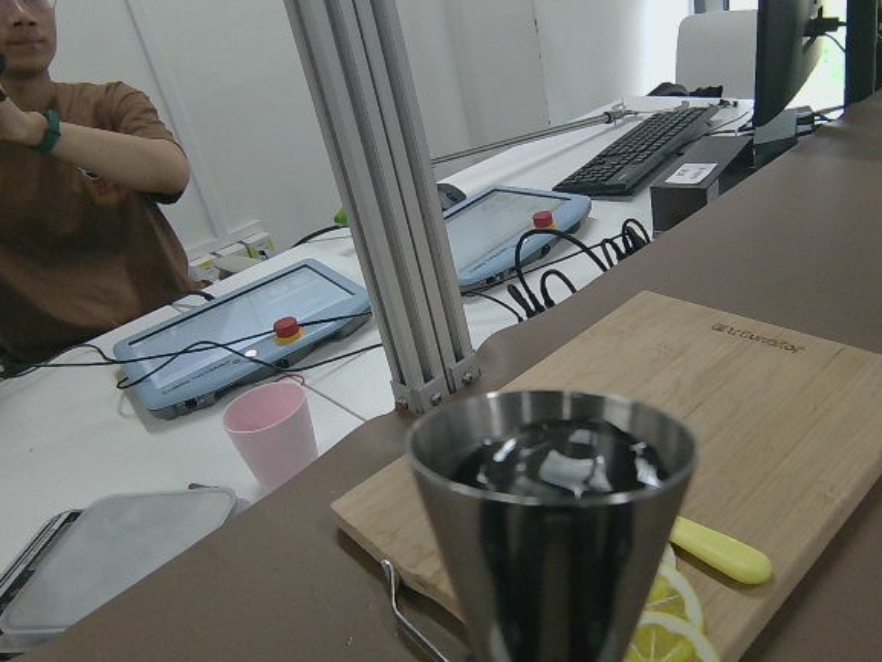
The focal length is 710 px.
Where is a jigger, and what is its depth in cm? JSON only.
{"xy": [551, 528], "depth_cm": 9.8}
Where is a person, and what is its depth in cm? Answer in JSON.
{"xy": [77, 201], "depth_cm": 124.2}
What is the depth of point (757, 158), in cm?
111.5
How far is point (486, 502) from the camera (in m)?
0.098
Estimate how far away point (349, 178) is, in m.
0.459
